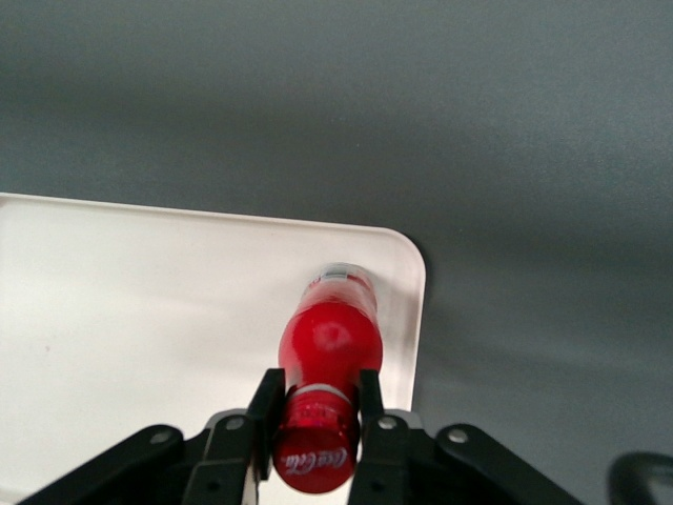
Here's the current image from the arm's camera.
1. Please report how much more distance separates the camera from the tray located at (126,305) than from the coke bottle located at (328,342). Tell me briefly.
Something like 160 millimeters.
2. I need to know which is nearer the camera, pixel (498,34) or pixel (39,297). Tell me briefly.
The nearer one is pixel (498,34).
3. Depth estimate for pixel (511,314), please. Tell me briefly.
It's about 294 millimeters away.
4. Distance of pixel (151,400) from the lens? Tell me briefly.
It's 324 millimeters away.
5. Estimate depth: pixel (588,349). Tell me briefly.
The camera is 291 millimeters from pixel (588,349).
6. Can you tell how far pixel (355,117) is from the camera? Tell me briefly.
Looks like 294 millimeters.
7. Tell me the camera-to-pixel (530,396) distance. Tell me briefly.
The camera is 297 millimeters from pixel (530,396).
